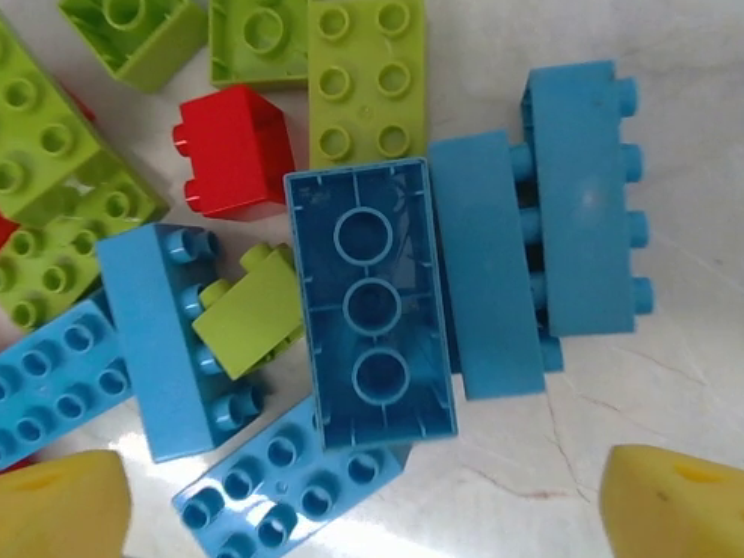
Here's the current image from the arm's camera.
Which side of the blue brick located at (157, 267) would I tap, left or right as seen in the image, to move it closer to the light blue lego located at (574, 154)?
Answer: left
If the image were flipped only top to bottom, which side of the blue brick located at (157, 267) would the light blue lego located at (574, 154) be on, right or left?
Answer: right
Is it false that the lime brick located at (127, 8) sits left of the photo's centre?
Answer: no
Suppose the picture is rotated 360 degrees. Which side of the gripper would the lime brick located at (127, 8) then be on, left or right?
Answer: left
Which of the light blue lego located at (574, 154) or the lime brick located at (127, 8) sits with a smaller gap to the image's upper border?
Answer: the lime brick
Which of the lime brick located at (127, 8) or the light blue lego located at (574, 154) leaves more empty space between itself and the top of the image?
Answer: the light blue lego
